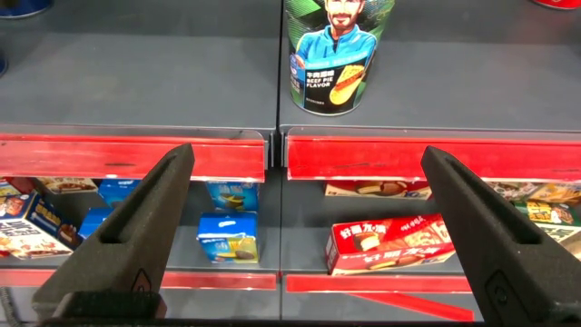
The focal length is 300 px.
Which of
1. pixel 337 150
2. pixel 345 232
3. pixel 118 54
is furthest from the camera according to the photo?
pixel 345 232

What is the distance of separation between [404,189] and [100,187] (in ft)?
1.879

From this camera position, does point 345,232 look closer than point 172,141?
No

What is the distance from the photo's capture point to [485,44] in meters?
0.314

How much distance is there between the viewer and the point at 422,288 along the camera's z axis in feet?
1.829

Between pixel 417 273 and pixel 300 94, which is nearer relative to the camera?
pixel 300 94

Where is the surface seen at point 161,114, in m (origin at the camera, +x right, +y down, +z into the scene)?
(-0.111, -0.041, 0.257)

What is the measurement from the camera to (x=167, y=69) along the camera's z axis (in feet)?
0.952

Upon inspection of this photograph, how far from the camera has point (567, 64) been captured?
296mm

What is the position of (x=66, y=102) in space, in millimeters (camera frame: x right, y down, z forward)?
(-200, -54, 265)

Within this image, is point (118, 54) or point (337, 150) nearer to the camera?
point (337, 150)

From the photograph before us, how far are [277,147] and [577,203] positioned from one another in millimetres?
674

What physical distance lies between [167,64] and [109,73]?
5.5 centimetres

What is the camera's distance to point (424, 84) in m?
0.277

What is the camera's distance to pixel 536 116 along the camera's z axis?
0.255 m

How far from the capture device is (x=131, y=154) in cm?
25.1

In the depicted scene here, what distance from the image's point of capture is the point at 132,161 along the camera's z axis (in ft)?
0.832

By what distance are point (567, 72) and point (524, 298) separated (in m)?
0.334

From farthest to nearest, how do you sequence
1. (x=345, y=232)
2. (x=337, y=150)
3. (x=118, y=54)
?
(x=345, y=232)
(x=118, y=54)
(x=337, y=150)

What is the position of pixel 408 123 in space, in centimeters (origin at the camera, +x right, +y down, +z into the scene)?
(10.1, -3.2, 24.9)

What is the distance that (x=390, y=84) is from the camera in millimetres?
276

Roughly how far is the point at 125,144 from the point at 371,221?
0.395 m

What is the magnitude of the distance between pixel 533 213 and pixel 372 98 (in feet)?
1.317
